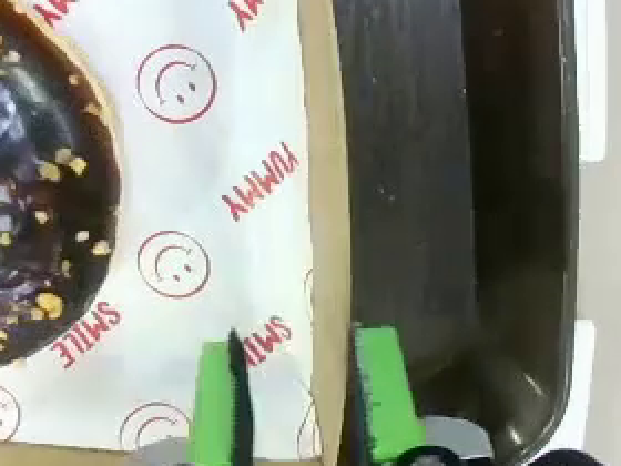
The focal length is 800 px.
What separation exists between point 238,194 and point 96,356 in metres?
0.053

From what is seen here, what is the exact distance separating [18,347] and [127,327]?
0.026 metres

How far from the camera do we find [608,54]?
40.2cm

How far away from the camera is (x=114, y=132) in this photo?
0.158m

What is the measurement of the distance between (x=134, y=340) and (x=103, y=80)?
2.43 inches

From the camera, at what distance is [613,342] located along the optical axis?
0.480 m

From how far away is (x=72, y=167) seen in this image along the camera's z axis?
0.489 ft

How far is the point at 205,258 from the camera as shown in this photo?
172mm

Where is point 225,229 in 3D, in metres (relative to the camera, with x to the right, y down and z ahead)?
(-0.018, -0.001, 0.170)

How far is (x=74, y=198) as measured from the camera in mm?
151

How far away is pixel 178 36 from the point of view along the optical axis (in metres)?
0.152

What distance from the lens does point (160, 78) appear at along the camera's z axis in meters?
0.155

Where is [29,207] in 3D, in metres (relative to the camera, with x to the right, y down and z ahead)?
(-0.054, -0.004, 0.148)

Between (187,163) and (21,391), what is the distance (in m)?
0.075

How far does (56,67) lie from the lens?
0.470 ft

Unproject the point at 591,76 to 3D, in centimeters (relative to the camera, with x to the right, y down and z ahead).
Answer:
(14.1, -7.5, 38.0)
